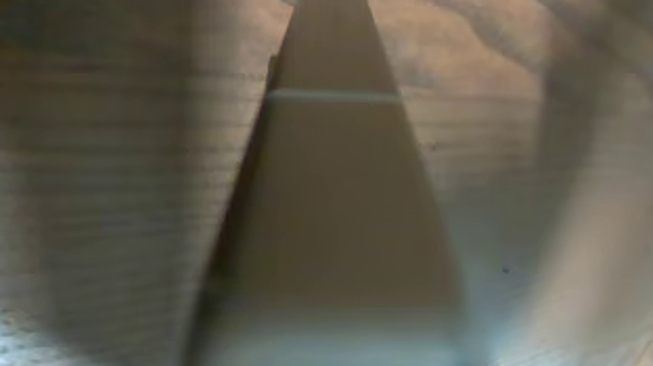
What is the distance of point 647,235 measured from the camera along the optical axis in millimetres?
384

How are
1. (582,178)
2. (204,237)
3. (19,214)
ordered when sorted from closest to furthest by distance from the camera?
(19,214) < (204,237) < (582,178)

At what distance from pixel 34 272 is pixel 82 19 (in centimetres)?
4.9

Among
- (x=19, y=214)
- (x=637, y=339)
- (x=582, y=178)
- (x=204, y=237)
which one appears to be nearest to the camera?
(x=19, y=214)

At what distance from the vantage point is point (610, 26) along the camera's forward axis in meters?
0.235

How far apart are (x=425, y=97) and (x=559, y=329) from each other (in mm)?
221

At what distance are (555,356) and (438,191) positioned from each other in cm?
21.1

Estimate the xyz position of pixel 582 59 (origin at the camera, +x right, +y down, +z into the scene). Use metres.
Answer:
(0.087, -0.042, 0.232)

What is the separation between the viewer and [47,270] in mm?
127

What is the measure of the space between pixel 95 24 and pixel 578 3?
0.517 ft

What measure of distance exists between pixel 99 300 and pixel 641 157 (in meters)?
0.264

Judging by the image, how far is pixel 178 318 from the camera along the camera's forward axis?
0.158 meters

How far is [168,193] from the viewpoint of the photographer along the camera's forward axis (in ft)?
0.454

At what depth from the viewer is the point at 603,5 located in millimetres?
225

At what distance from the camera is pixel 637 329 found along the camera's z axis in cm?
47.7

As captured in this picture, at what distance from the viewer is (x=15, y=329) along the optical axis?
12.8cm

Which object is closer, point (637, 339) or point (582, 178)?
point (582, 178)

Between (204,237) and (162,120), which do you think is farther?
(204,237)

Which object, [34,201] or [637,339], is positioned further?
[637,339]

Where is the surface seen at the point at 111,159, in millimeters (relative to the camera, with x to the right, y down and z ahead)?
(-40, -4, 126)

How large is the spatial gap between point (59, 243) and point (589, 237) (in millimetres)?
261

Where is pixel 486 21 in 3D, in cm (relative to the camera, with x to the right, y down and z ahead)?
(4.3, -4.3, 18.5)

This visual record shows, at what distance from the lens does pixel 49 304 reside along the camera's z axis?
13.1 cm
